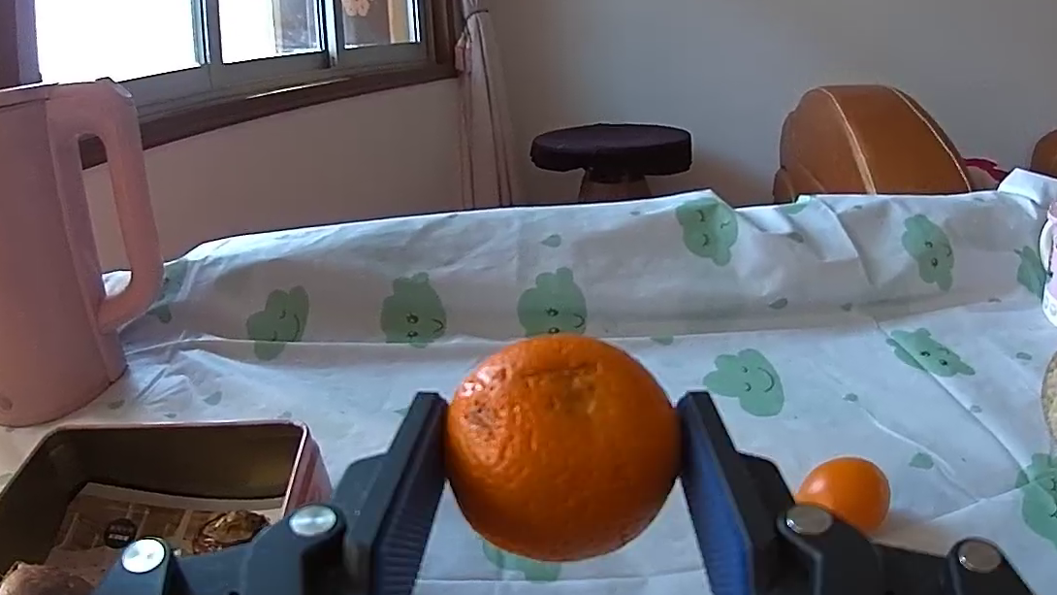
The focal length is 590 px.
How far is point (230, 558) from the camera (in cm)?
7.0
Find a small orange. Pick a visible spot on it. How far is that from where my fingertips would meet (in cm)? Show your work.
Where the fingertips would meet: at (560, 410), depth: about 13.1 cm
Small orange: at (564, 440), depth: about 9.9 cm
Forward = object depth - fingertip depth = 9.9 - 13.1 = -3.2 cm
Right of the fingertips: about 0.1 cm
Down from the fingertips: about -0.3 cm
Total distance = sqrt(forward^2 + right^2 + down^2) = sqrt((-3.2)^2 + 0.1^2 + (-0.3)^2) = 3.2 cm
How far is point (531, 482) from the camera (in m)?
0.096
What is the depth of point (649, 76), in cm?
244.9
